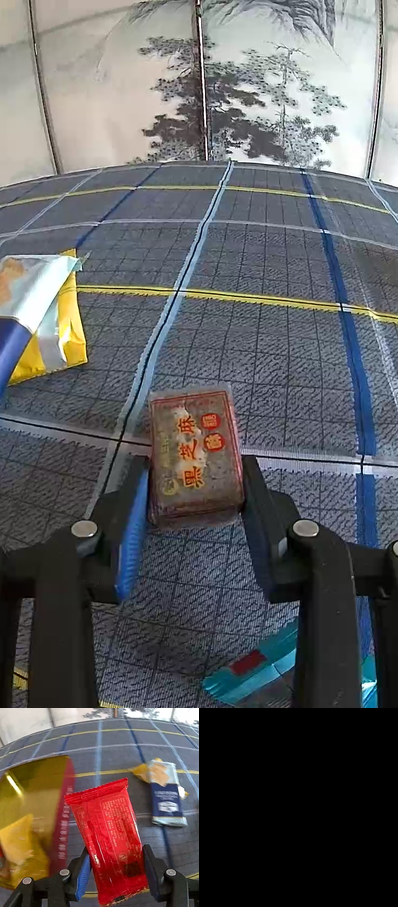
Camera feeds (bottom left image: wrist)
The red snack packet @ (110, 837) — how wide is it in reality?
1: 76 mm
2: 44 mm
2
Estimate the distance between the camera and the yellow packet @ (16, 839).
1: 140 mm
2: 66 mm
1
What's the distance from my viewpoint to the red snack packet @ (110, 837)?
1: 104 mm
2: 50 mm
1
